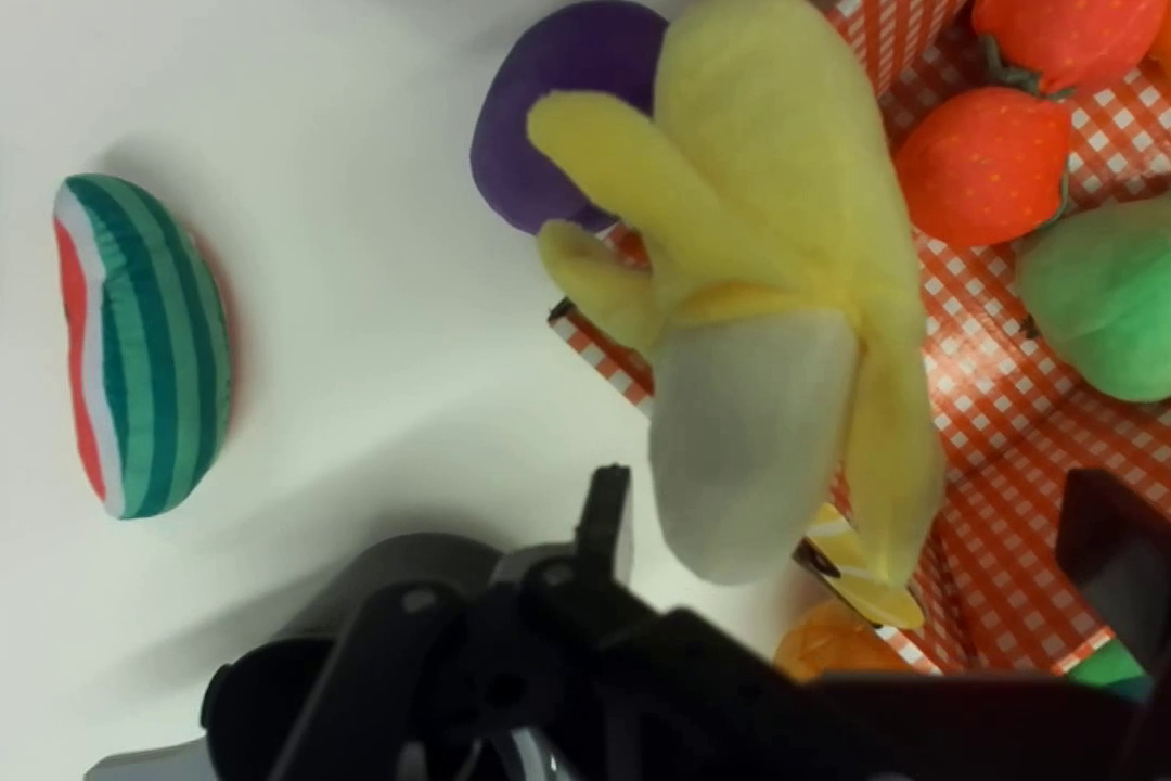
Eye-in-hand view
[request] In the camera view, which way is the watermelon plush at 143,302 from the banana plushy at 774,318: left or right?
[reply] Left.
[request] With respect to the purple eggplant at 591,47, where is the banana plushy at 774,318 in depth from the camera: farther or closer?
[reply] Closer.
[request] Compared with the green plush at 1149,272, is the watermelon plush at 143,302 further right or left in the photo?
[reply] Left.
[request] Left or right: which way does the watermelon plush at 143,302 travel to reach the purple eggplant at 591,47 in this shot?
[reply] Right.
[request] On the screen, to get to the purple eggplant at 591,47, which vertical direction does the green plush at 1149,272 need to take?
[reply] Up.
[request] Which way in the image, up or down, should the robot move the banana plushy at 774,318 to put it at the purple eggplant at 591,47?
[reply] Up.
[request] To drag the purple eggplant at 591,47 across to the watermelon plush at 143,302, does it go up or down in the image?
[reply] Down.
